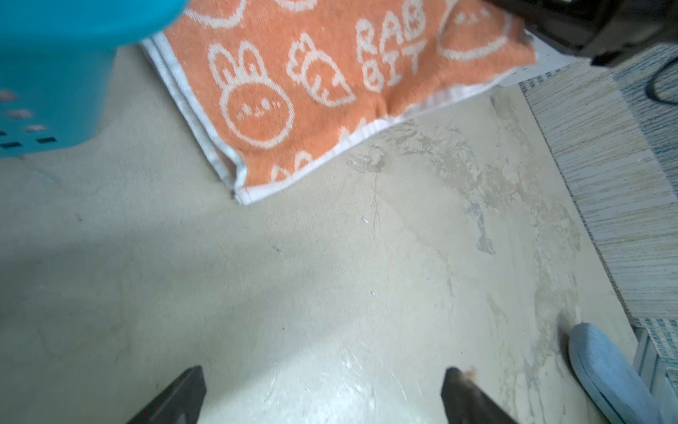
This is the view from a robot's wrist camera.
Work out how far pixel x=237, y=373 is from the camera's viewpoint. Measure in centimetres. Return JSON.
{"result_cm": 13.7}
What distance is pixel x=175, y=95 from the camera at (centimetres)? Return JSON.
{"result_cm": 15.0}
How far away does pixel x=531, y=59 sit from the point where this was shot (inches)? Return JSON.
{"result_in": 7.5}
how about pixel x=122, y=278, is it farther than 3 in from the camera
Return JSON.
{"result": true}
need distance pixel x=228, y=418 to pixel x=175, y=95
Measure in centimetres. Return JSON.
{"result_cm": 17.1}
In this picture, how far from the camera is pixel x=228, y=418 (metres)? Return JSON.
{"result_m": 0.129}
